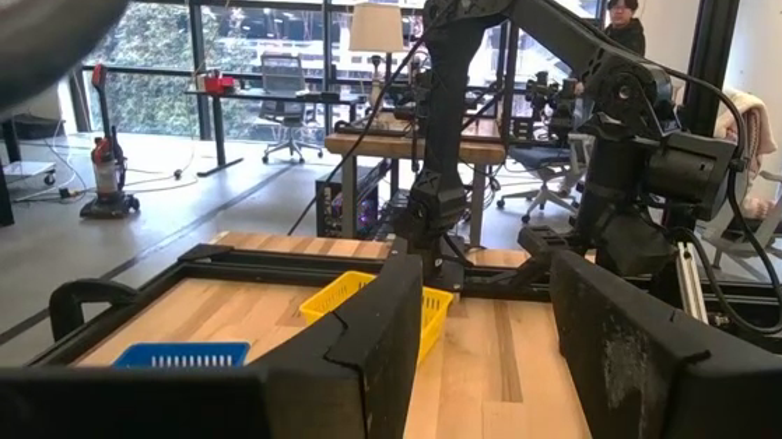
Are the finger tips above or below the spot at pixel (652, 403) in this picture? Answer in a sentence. In the picture, the finger tips are above the spot at pixel (652, 403).
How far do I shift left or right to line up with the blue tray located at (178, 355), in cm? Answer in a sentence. In the left-right direction, the blue tray located at (178, 355) is displaced from the claw by 27.3 cm left.
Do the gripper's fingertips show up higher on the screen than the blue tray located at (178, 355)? Yes.
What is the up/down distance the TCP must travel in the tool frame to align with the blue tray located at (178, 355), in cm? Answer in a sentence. In the gripper's own frame, the blue tray located at (178, 355)'s up/down displacement from the approach line is 24.0 cm down.
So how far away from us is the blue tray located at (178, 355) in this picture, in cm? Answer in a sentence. The blue tray located at (178, 355) has a depth from the camera of 43.1 cm.
